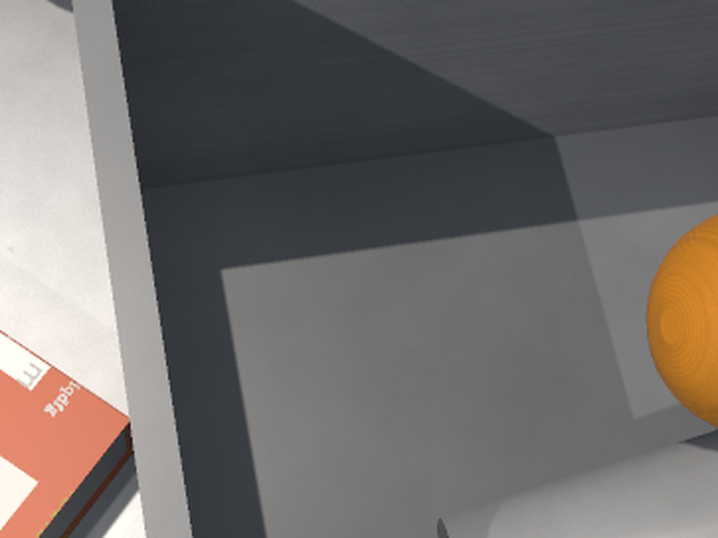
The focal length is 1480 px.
Which one is deeper in the image, point (139, 309) or point (246, 362)?
Answer: Point (246, 362).
How far apart are point (246, 362) and point (139, 309) in real space, point to point? Measure in cm.
Answer: Approximately 17.7 cm.
What depth would a depth sensor at the camera report for point (376, 277)? Measure in cm.
Answer: Approximately 53.5 cm.
How far off is point (428, 86) from whoever took this picture? Measure in cm.
Answer: Approximately 51.3 cm.
Give me the depth of point (497, 159). Measure in cm.
Answer: Approximately 56.1 cm.
How far off is point (317, 347) from whoever took this picture? Measure in cm.
Answer: Approximately 52.2 cm.
What is the direct line distance between point (317, 347) and point (428, 86)? Measure in cm.
Answer: Approximately 9.9 cm.
